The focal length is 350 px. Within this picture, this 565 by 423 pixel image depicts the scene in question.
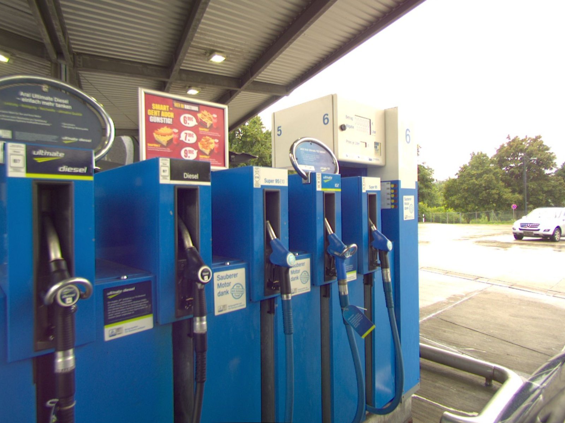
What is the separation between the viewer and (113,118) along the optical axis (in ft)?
3.52

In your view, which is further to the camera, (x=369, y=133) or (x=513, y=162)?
(x=513, y=162)

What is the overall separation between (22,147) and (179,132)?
123 centimetres

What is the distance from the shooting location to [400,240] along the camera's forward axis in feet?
56.5

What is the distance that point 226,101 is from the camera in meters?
1.49

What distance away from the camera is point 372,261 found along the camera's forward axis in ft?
34.5

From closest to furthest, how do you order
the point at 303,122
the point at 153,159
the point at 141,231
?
the point at 153,159 < the point at 303,122 < the point at 141,231

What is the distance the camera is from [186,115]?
140cm

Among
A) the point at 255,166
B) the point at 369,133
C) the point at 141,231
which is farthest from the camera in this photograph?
the point at 141,231

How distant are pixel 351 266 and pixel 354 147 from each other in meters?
7.88

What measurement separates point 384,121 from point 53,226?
189cm

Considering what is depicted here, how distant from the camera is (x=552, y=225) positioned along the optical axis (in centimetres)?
1871

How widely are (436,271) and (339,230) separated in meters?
16.3

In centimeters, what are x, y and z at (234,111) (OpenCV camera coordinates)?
(-23, -47, 169)

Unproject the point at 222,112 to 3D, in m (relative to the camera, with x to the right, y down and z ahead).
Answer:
(-0.26, -0.41, 1.49)

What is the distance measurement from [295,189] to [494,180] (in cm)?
5662

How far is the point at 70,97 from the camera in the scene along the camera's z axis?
977 mm

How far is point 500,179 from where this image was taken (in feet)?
169

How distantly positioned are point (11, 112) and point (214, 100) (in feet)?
51.1

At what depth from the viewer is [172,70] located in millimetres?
1415

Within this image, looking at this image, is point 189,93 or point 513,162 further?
point 513,162

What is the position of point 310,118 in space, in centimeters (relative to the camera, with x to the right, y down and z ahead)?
(16, -51, 202)

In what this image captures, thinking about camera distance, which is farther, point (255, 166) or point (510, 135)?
point (510, 135)
